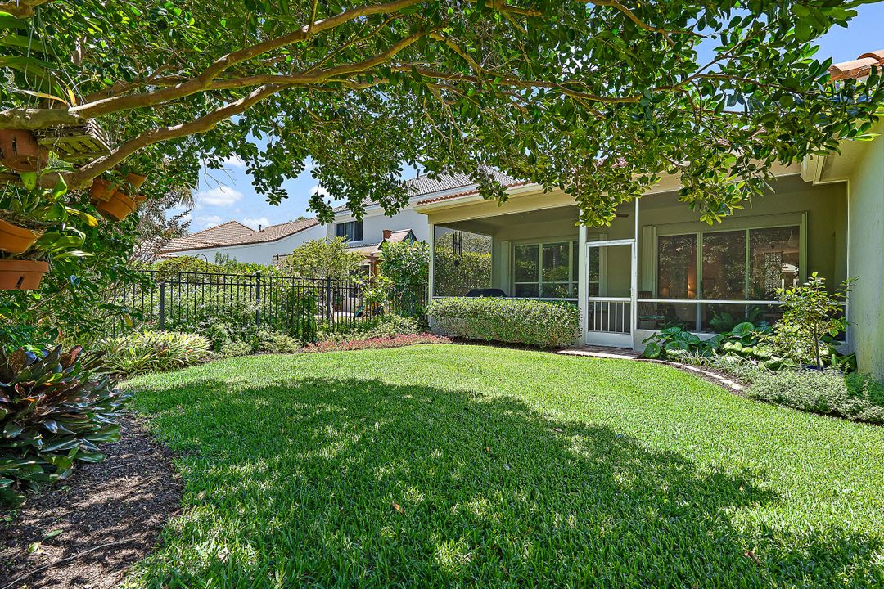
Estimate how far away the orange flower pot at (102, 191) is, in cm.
249.4
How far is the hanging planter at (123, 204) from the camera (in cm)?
259.8
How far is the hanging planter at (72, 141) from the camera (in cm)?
185.4
